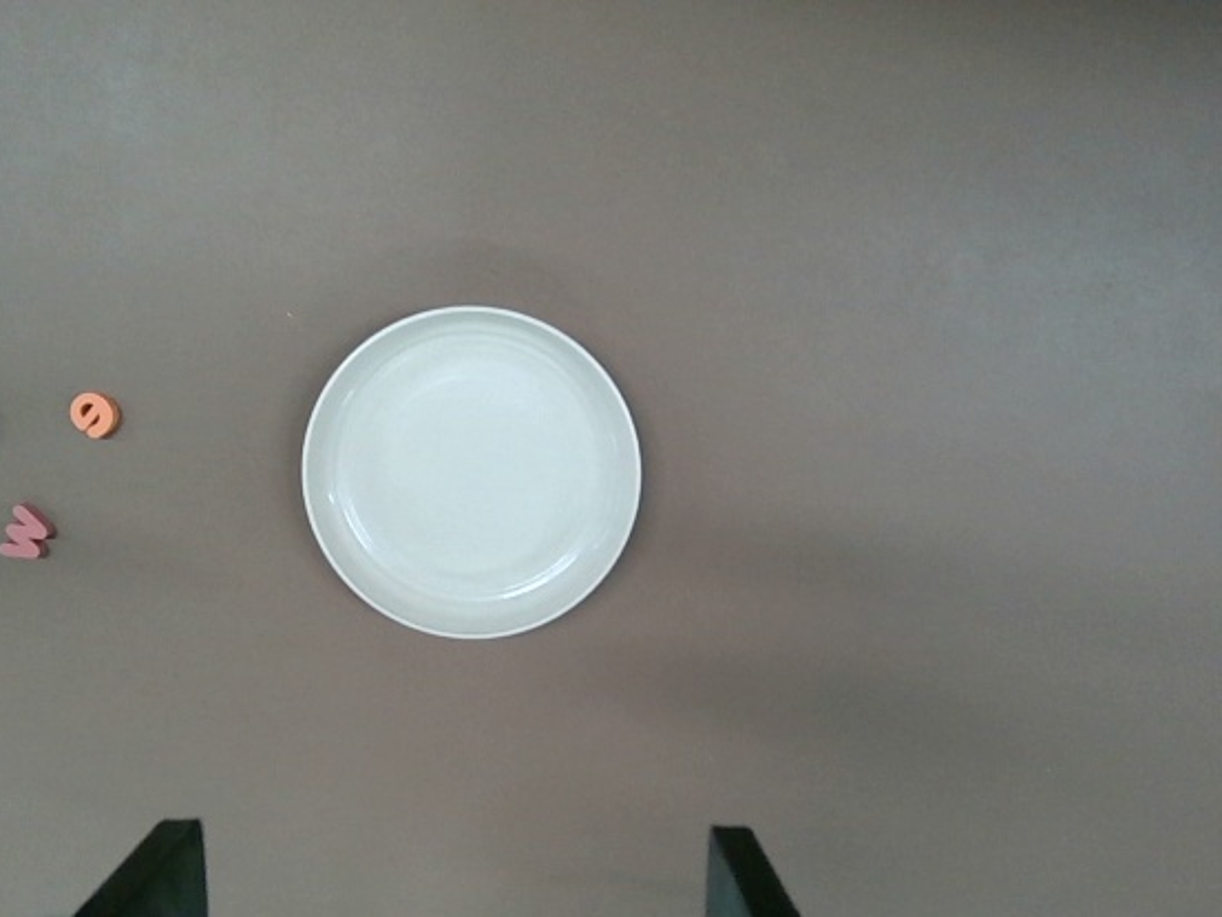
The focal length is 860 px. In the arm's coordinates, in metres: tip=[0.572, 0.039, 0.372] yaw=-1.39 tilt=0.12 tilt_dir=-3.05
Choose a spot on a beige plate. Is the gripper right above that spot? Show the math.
Beige plate: pixel (471, 471)
Where the gripper would land: (502, 491)
Offset right in the image ~ -0.018 m
Offset up in the image ~ 0.012 m
Image right, in the arm's axes = (cos(yaw), sin(yaw)) = (cos(-1.39), sin(-1.39)) = (0.180, -0.984)
Image up, in the arm's axes = (-sin(yaw), cos(yaw)) = (0.984, 0.180)
Move = offset right * image right + offset up * image up = -0.018 * (0.180, -0.984) + 0.012 * (0.984, 0.180) = (0.009, 0.020) m
New position = tip + move = (0.572, 0.039) + (0.009, 0.020) = (0.581, 0.059) m
Length of the move = sqrt(0.009**2 + 0.020**2) = 0.022 m
Lined up (within 0.02 m)? 0.022 >= 0.02, so no
